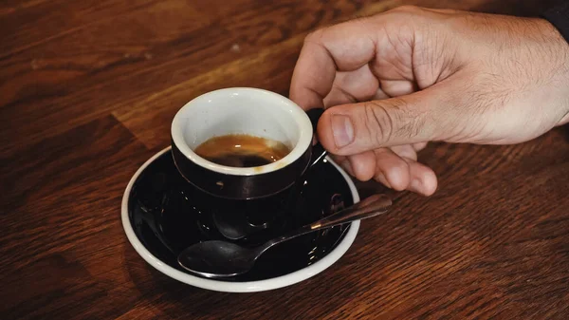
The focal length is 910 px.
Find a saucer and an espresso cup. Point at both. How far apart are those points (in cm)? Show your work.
Saucer: at (190, 223), depth ≈ 44.1 cm
Espresso cup: at (250, 123), depth ≈ 46.6 cm
Offset across the image ≈ 5.7 cm
Depth offset = 46.6 - 44.1 = 2.5 cm
Straight-line distance = √(offset across the image² + depth offset²) = √(5.7² + 2.5²) = 6.2 cm
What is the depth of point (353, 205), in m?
0.450
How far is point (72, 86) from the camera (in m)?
0.537
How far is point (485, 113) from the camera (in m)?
0.487
